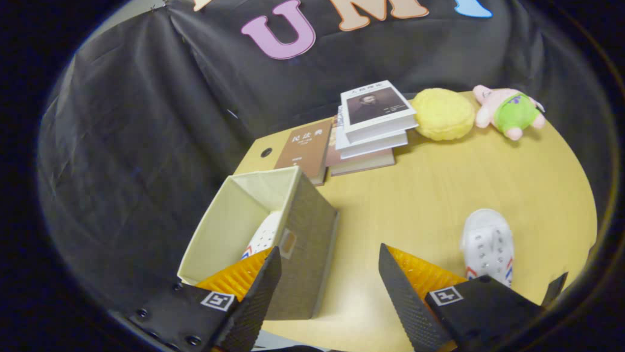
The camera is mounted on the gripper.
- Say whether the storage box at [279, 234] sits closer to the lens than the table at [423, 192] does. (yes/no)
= yes
